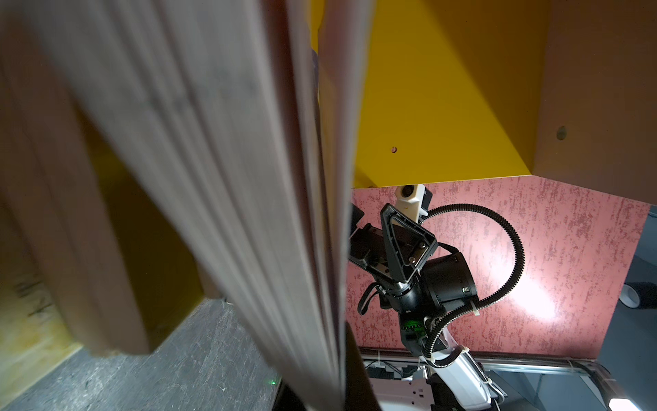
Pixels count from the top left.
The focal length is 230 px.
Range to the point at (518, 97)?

21.3 cm.

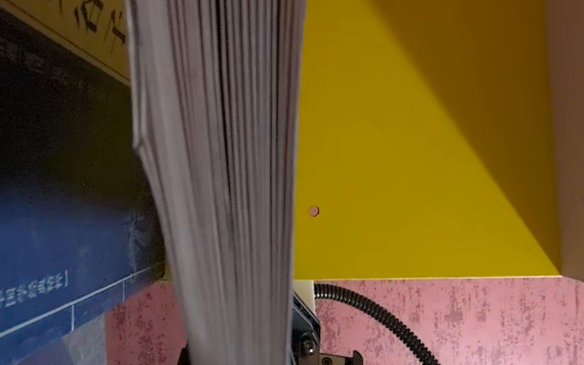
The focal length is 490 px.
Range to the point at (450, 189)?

28.2 cm.

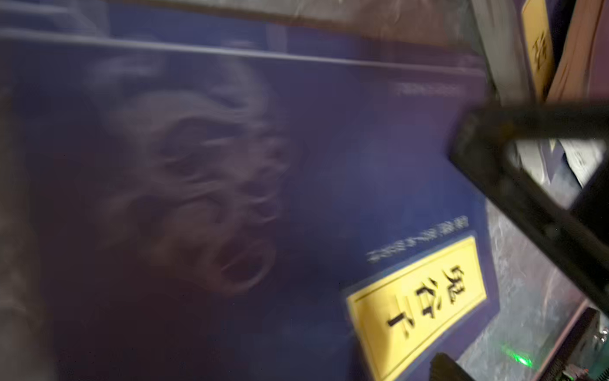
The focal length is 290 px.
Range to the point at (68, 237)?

8.0 cm.

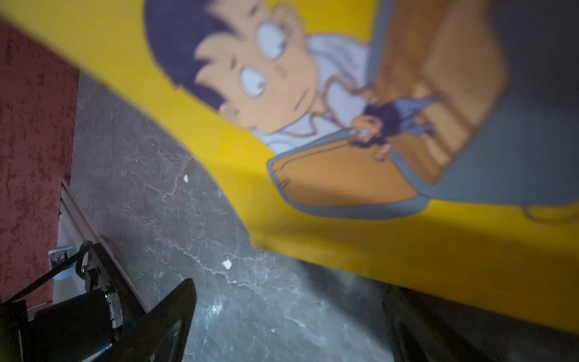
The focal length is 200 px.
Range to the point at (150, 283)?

21.9 cm.

